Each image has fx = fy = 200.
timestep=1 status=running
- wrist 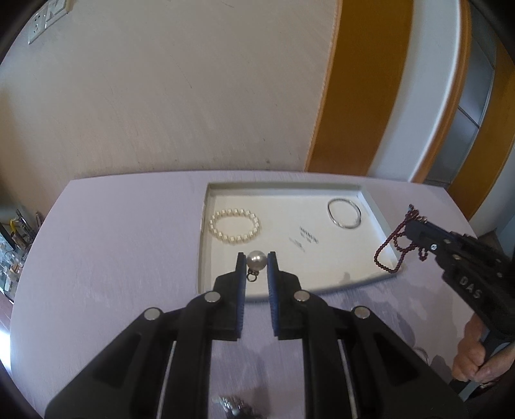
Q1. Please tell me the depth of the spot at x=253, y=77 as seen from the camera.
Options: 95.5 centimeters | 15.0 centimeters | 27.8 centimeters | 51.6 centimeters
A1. 27.8 centimeters

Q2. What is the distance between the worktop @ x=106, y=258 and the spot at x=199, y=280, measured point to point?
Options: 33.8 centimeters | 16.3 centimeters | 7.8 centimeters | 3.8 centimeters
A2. 16.3 centimeters

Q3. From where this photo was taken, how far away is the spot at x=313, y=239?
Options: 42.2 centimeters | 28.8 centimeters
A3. 28.8 centimeters

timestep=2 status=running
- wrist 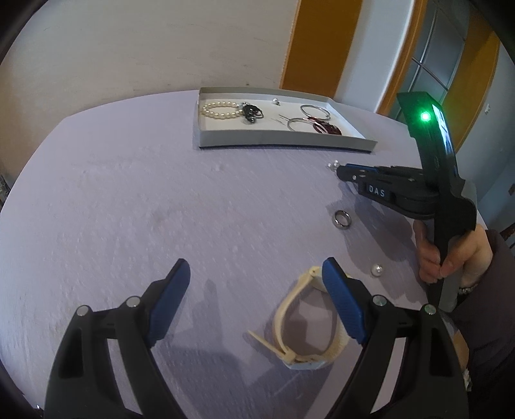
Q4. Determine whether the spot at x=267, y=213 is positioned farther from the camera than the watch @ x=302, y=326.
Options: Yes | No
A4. Yes

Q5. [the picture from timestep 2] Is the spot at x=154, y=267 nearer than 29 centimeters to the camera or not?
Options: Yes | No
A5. Yes

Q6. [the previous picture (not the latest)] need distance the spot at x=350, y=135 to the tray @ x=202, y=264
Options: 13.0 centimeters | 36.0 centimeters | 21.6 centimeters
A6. 36.0 centimeters

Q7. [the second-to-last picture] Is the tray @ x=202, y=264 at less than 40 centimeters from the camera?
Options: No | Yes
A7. Yes

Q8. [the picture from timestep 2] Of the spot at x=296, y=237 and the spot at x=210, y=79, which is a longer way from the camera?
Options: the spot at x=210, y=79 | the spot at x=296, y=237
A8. the spot at x=210, y=79

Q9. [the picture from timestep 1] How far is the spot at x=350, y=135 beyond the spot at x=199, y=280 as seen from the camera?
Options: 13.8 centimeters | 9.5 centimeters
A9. 13.8 centimeters

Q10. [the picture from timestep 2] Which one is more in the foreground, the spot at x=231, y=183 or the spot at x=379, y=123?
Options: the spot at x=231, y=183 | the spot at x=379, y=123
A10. the spot at x=231, y=183

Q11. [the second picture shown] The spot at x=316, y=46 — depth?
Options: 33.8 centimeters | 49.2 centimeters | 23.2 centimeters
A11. 33.8 centimeters

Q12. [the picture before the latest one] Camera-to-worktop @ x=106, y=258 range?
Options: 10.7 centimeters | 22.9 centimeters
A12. 22.9 centimeters

